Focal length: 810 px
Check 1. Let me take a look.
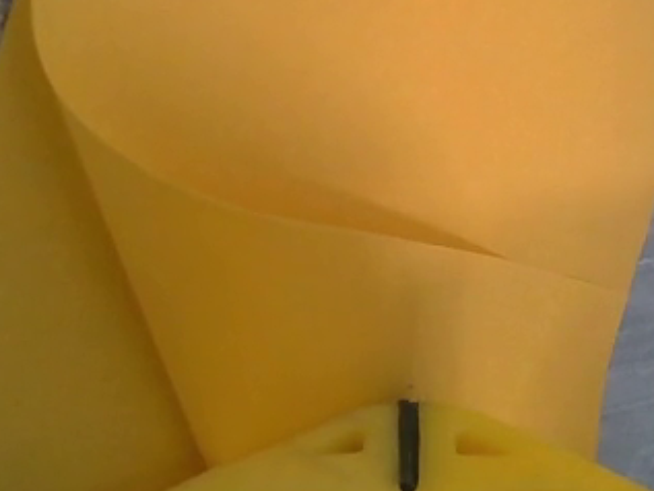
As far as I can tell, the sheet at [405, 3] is 84 millimeters from the camera.
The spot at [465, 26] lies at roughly 90 millimeters from the camera.
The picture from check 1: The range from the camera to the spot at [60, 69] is 64 millimeters.
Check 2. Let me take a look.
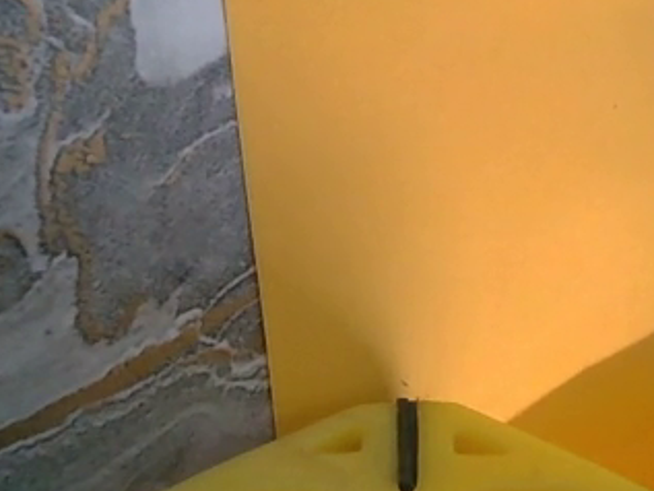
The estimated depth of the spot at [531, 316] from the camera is 108 millimeters.
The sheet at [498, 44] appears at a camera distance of 94 millimeters.
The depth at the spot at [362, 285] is 91 millimeters.
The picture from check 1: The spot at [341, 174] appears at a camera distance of 84 millimeters.
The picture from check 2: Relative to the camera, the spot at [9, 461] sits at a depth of 74 millimeters.
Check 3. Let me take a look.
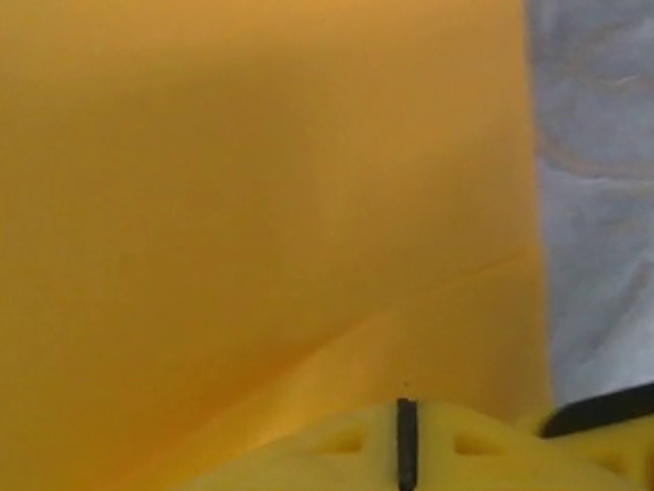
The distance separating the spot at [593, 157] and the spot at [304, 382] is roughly 73 millimeters.
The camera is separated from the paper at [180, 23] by 95 millimeters.
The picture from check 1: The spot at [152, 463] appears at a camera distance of 79 millimeters.
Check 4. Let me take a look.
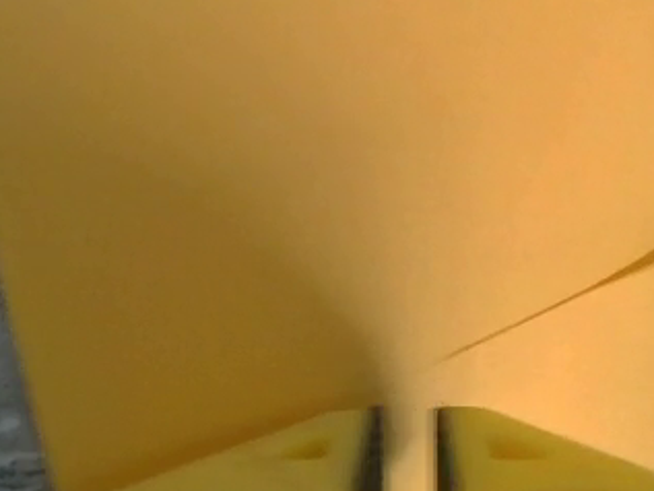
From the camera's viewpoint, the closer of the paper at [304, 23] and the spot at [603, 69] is the paper at [304, 23].
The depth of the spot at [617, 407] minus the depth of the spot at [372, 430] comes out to 38 millimeters.
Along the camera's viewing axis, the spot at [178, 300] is 80 millimeters out.
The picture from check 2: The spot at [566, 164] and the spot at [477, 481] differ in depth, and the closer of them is the spot at [477, 481].
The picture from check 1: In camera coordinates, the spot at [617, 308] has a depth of 122 millimeters.
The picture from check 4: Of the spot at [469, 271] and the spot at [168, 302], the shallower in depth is the spot at [168, 302].
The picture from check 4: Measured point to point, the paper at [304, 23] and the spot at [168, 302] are 30 millimeters apart.
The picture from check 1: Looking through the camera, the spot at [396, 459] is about 79 millimeters away.
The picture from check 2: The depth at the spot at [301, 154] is 83 millimeters.
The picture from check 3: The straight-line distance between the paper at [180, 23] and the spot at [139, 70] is 8 millimeters.
